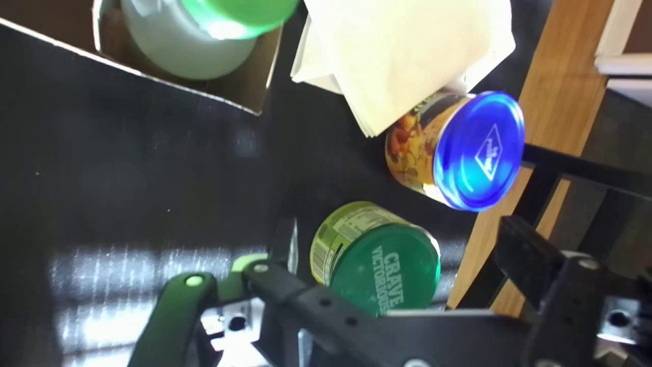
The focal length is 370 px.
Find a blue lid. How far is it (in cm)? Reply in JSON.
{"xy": [480, 151], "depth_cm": 26.8}
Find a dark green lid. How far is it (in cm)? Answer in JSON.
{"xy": [385, 269], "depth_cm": 25.8}
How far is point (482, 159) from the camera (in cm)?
27.2
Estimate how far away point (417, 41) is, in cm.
28.0
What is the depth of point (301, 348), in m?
0.10
